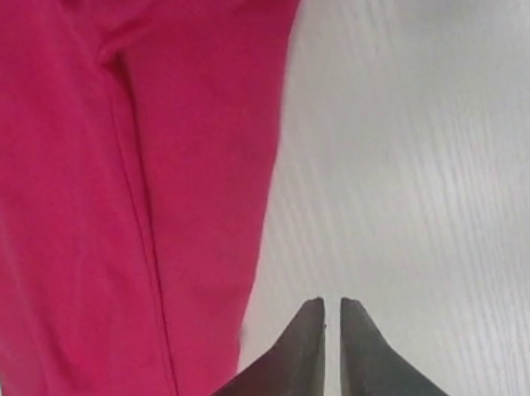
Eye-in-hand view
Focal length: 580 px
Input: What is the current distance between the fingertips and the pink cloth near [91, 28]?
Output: It's 12.9 centimeters.
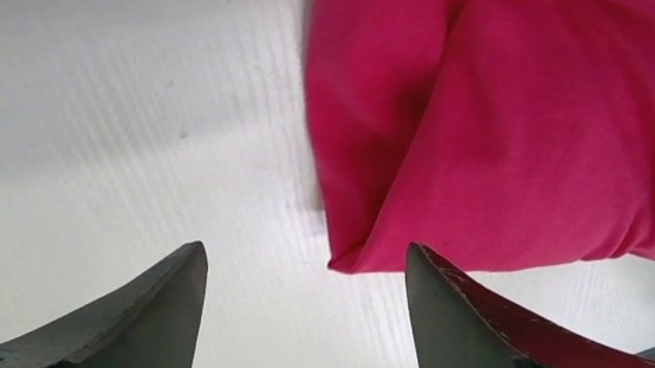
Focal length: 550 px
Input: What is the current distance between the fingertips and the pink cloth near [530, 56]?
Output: It's 10.2 centimeters.
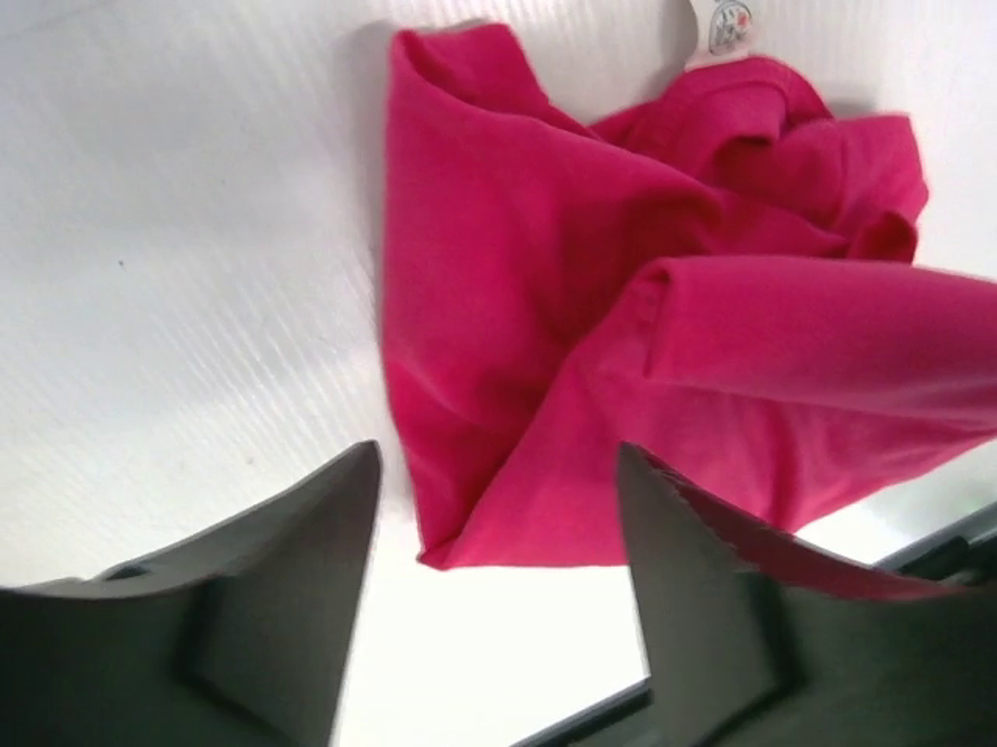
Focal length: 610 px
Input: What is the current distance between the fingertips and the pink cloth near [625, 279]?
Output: It's 7.7 centimeters.
